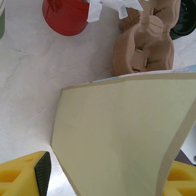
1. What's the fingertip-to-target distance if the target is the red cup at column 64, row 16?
22.9 centimeters
